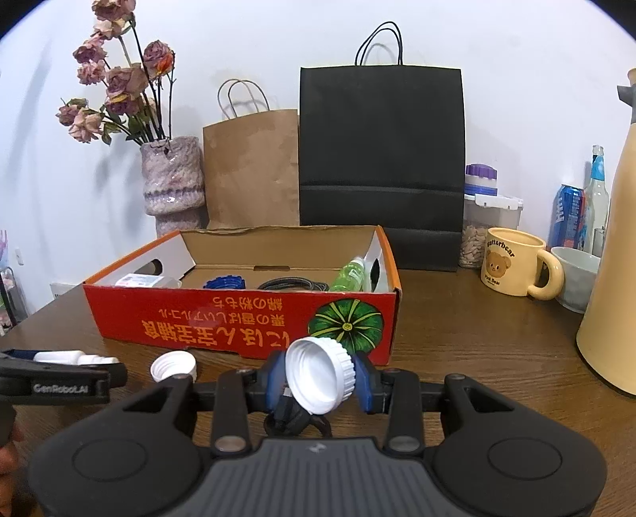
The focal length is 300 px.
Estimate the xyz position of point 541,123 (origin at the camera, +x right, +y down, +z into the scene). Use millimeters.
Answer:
(437, -324, 391)

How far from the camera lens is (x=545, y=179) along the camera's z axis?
43.6 cm

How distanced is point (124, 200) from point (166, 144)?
32.5 centimetres

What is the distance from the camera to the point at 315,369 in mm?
141

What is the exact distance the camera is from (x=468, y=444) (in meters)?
0.052

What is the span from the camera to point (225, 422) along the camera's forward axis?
64 mm

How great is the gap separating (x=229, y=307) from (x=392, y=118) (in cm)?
34.9

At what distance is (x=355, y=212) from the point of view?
0.439 metres

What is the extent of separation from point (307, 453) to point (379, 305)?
171 mm

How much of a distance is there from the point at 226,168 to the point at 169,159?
11.3 cm

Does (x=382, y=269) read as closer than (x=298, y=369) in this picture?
No

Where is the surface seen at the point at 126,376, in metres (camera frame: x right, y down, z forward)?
(-0.149, 0.068, 0.184)

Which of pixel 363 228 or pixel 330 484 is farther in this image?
pixel 363 228

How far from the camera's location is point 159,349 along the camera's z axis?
0.265m

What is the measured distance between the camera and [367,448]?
0.179ft

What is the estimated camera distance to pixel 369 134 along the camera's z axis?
15.38 inches

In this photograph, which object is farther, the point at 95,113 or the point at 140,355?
the point at 95,113

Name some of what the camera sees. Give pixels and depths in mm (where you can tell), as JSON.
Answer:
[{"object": "brown paper bag", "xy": [253, 171], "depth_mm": 490}, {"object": "black paper bag", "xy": [382, 151], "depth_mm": 396}, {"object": "black cable", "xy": [292, 284]}, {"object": "tall cream jug", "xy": [614, 255]}, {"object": "white ribbed screw cap", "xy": [320, 374], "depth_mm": 139}, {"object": "pink vase", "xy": [173, 183], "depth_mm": 480}]
